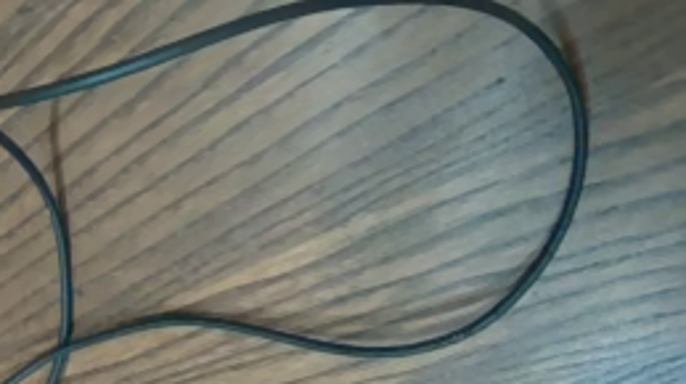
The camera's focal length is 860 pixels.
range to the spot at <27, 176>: 29.1 cm.
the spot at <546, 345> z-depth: 25.7 cm.
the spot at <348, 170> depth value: 25.6 cm.
